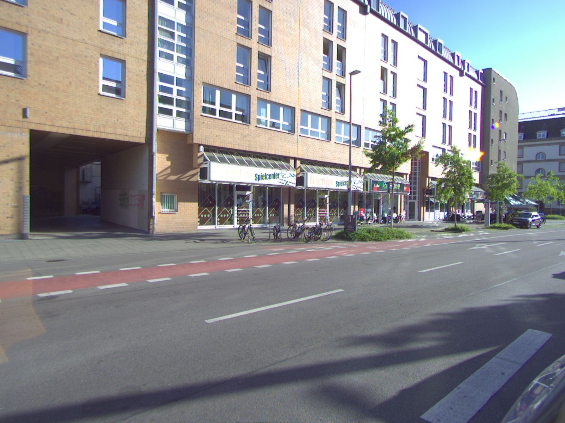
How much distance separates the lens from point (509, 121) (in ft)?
175

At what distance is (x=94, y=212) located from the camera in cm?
3155

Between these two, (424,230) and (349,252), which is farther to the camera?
(424,230)

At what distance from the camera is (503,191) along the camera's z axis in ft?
112

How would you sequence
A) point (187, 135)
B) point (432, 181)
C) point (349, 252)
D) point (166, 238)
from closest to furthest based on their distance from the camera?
point (349, 252), point (166, 238), point (187, 135), point (432, 181)

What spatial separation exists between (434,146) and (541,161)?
50786 millimetres

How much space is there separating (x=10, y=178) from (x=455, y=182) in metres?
27.5

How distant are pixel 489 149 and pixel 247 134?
40.6m

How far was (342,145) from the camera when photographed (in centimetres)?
2737

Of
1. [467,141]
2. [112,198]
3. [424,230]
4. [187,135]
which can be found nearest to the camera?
[187,135]

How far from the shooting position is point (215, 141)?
19.5m

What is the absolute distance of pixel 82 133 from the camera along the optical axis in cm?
1484

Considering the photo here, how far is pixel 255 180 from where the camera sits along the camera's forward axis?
822 inches

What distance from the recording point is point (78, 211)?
29953 millimetres

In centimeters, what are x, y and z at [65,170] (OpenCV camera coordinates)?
(-1824, -329, 2844)

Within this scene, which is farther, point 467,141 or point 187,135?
point 467,141

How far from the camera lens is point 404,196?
35.6 m

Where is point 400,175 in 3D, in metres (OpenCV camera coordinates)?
(11.07, -3.26, 33.76)

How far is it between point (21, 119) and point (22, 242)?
4.80 meters

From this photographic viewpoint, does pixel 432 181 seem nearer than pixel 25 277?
No

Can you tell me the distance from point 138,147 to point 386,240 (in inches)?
534

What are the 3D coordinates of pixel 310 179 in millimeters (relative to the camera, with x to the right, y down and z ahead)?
(1897, -2105, 24262)

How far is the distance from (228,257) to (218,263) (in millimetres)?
1274
